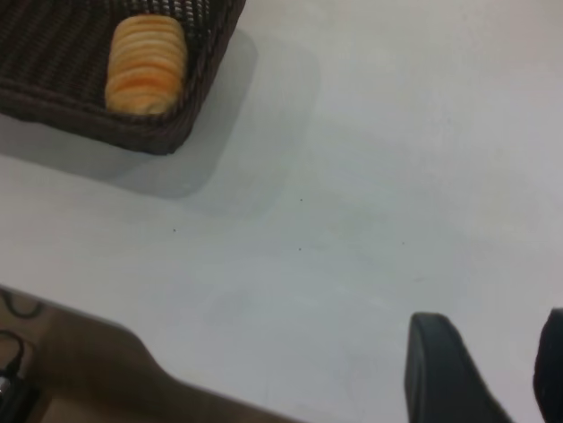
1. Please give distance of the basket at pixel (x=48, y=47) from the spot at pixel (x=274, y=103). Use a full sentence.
From the basket at pixel (x=48, y=47) to the spot at pixel (x=274, y=103) it is 8.7 inches.
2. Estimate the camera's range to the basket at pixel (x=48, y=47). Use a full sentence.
The depth of the basket at pixel (x=48, y=47) is 20.4 inches.
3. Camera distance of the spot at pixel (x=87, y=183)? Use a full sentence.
From the look of it, the spot at pixel (x=87, y=183) is 18.5 inches from the camera.
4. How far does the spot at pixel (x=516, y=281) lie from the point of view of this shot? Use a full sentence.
The distance from the camera to the spot at pixel (x=516, y=281) comes out to 17.7 inches.
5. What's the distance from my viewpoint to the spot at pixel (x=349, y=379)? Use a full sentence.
The spot at pixel (x=349, y=379) has a depth from the camera of 16.1 inches.
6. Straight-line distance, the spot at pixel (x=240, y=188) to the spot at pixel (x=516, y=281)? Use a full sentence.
Measured in 3D, the distance from the spot at pixel (x=240, y=188) to the spot at pixel (x=516, y=281) is 9.5 inches.
